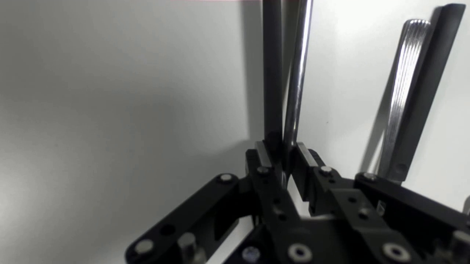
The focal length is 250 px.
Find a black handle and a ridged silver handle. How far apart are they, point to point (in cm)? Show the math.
Black handle: at (273, 73), depth: about 15.4 cm
Ridged silver handle: at (398, 84), depth: about 16.3 cm
Gap across the image: about 8.3 cm
Depth gap = 16.3 - 15.4 = 0.9 cm
Total distance = sqrt(gap across the image^2 + depth gap^2) = sqrt(8.3^2 + 0.9^2) = 8.3 cm
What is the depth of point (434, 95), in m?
0.161
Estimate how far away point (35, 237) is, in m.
0.200
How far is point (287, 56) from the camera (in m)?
0.158
